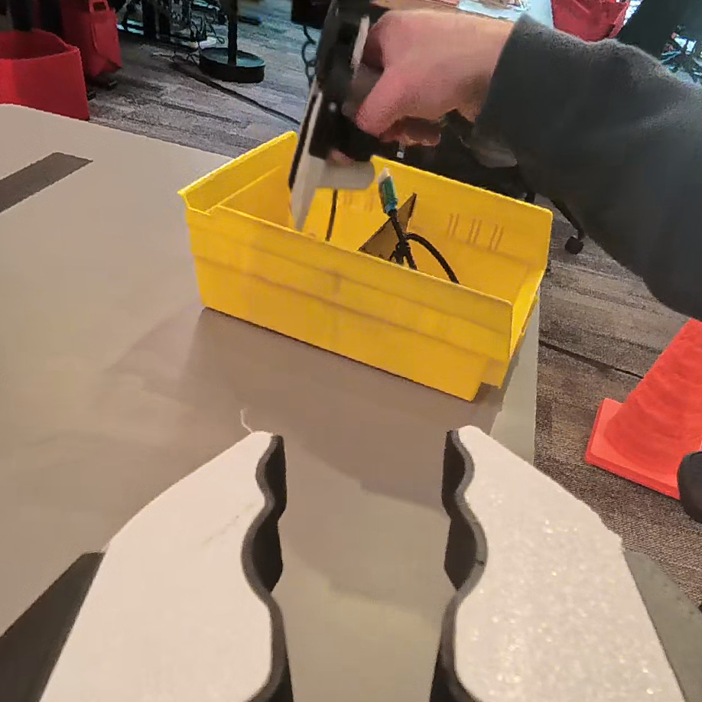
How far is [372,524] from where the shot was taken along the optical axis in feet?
1.321

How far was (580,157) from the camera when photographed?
429 mm

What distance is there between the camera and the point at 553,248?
2.712m

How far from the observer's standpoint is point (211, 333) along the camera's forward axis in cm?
56.5

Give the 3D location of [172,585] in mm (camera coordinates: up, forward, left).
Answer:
(-33, 81, 25)

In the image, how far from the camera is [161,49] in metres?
4.228

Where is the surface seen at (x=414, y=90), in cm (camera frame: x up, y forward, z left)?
(17.0, 47.6, -4.5)

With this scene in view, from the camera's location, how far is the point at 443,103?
0.479 m

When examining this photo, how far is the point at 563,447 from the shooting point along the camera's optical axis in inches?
64.07

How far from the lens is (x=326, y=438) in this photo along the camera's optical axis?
0.469m

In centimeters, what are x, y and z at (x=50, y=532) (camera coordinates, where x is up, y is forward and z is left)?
(-11.3, 36.3, 18.3)

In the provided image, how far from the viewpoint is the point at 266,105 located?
3679 mm
